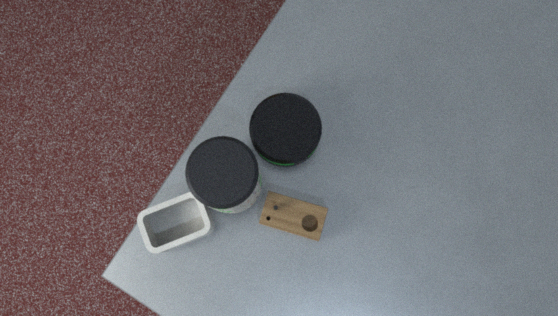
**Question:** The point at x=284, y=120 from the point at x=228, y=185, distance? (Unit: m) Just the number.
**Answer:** 0.13

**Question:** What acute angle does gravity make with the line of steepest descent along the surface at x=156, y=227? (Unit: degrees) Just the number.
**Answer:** 90

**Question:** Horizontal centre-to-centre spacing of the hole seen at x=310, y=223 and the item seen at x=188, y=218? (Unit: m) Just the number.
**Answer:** 0.15

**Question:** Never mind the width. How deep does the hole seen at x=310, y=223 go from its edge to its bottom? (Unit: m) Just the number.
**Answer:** 0.01

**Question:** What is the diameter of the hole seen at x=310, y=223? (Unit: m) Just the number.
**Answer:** 0.02

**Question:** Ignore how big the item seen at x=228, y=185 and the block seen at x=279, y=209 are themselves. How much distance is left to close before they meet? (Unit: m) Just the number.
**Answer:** 0.01

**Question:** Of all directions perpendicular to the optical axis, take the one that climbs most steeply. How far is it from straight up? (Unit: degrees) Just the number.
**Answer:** 81

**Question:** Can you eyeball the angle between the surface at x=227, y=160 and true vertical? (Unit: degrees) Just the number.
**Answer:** 90

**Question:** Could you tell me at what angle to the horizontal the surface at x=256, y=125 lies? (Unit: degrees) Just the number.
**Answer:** 1

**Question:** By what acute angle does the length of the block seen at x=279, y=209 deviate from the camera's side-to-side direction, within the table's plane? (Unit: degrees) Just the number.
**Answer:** 16

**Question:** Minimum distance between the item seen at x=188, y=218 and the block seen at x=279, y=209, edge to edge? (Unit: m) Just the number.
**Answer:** 0.05

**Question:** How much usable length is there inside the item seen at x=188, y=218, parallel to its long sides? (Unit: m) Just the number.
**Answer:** 0.06

